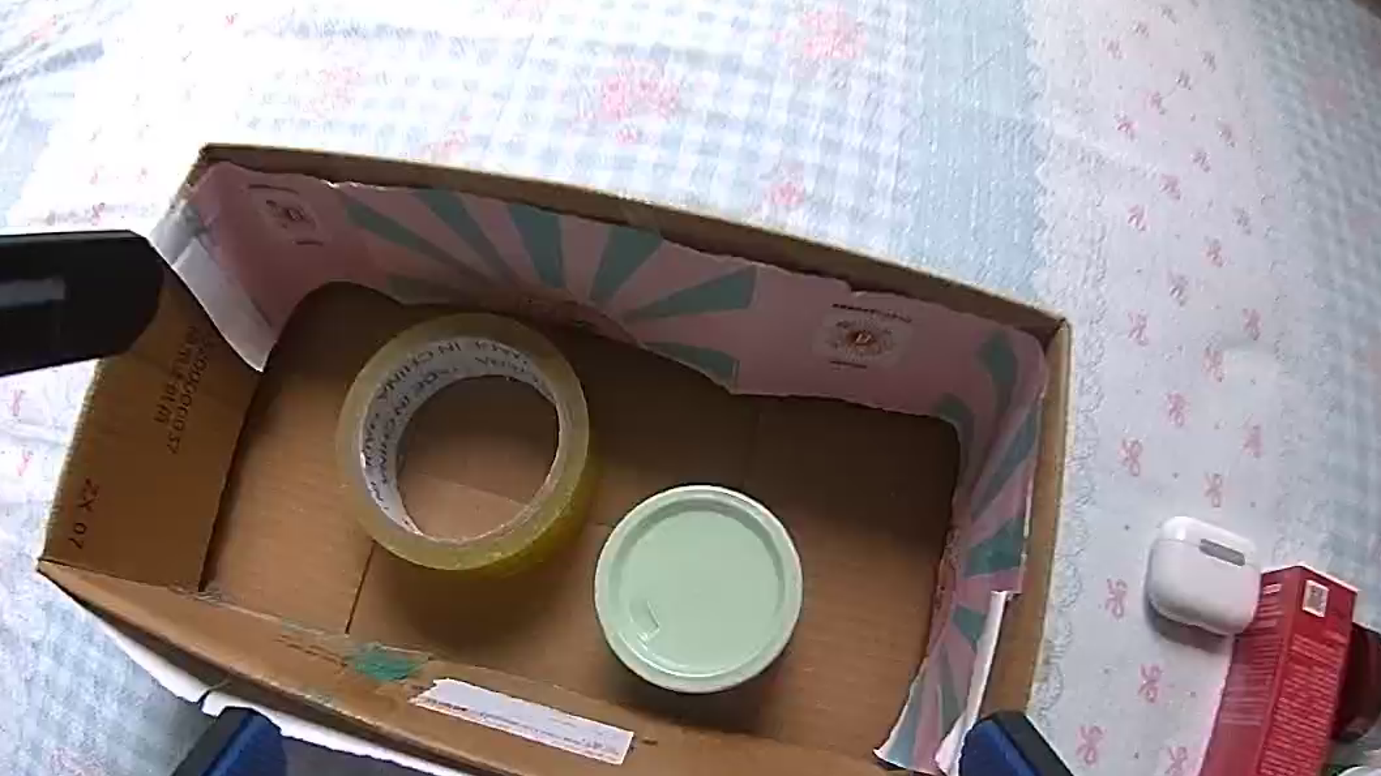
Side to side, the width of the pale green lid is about 6.9 centimetres.
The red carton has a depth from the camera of 22.8 centimetres.
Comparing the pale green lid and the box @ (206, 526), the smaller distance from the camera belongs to the pale green lid.
